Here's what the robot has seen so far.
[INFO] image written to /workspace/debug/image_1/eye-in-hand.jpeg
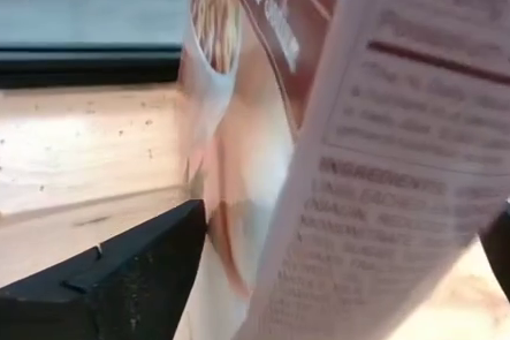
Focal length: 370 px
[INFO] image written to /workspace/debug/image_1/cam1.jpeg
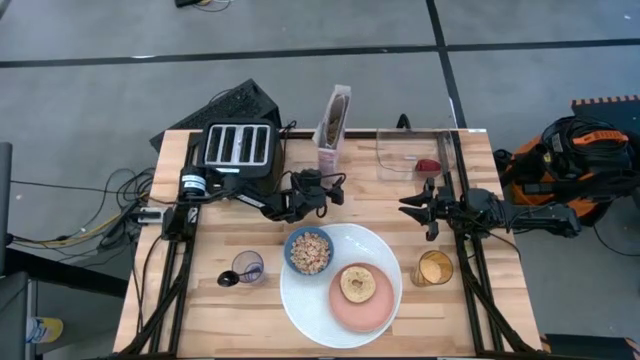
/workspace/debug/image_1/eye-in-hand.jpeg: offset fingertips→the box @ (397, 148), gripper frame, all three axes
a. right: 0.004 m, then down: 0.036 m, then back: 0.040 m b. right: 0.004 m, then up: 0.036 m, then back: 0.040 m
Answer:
b
